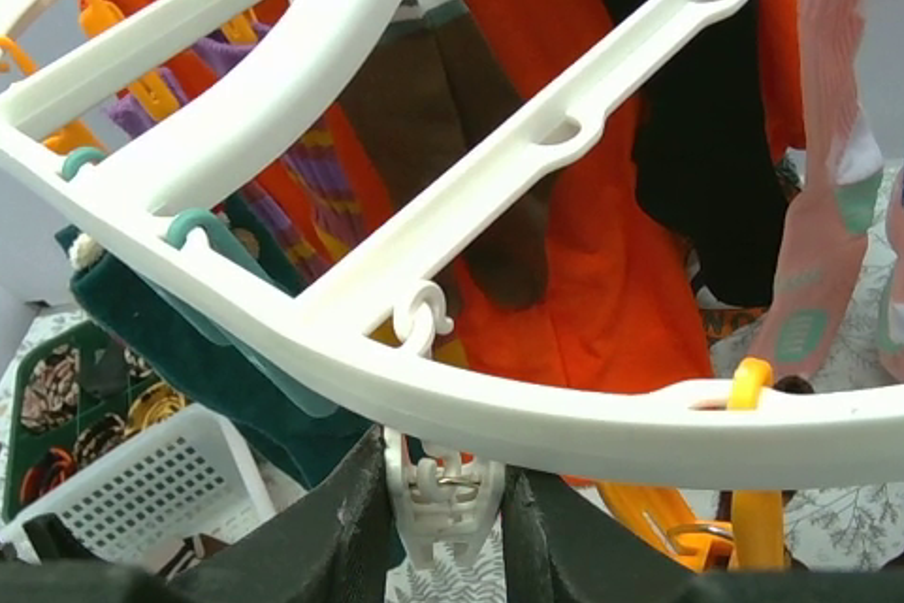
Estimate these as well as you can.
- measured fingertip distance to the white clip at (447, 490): 2.4cm
